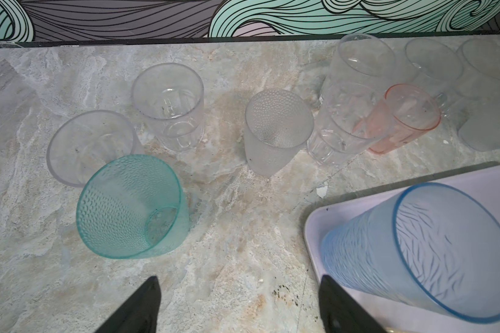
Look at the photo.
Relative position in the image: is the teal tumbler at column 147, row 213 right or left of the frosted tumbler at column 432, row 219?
left
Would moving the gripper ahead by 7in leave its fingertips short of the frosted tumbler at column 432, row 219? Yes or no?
no
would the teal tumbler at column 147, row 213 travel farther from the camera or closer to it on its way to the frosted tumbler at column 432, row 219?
closer
